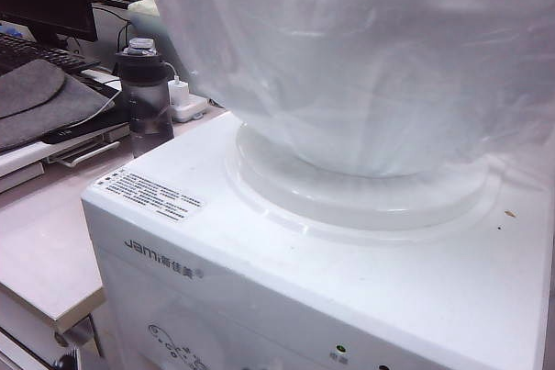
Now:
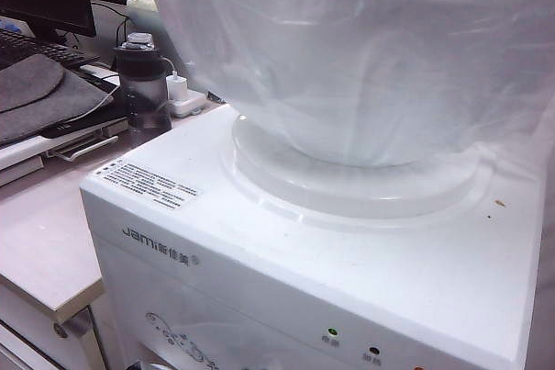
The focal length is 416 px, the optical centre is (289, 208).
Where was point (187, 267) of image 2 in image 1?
[191, 280]
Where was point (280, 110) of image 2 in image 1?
[286, 121]
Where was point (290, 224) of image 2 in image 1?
[296, 236]
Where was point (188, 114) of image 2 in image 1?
[190, 119]
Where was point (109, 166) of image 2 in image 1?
[111, 176]
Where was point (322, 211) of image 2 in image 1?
[328, 223]
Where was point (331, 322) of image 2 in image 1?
[339, 339]
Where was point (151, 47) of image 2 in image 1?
[153, 52]
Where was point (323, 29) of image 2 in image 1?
[332, 40]
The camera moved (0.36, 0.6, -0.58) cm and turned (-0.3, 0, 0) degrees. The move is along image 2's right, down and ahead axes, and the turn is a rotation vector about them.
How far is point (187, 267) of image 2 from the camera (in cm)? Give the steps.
Same point in image 1: (191, 280)
Lens distortion: small
Corrected for the turn = (191, 280) rotated by (0.3, 0, 0) degrees = (191, 278)
Parallax in y = 278 - 267 = 11 px
Pixels from centre = 278 - 208 = 70 px
Depth = (focal length * move down - pixels from centre * move ahead) / parallax = (416 * 0.6 - 70 * (-0.58)) / 11 = (249.6 - (-40.6)) / 11 = 290.2 / 11 = 26.4 cm
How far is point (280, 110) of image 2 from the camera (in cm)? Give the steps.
Same point in image 1: (286, 121)
Lens distortion: small
Corrected for the turn = (286, 121) rotated by (0.3, 0, 0) degrees = (286, 119)
Parallax in y = 119 - 110 = 9 px, too small to triangulate
Estimated depth ≈ 23.7 cm
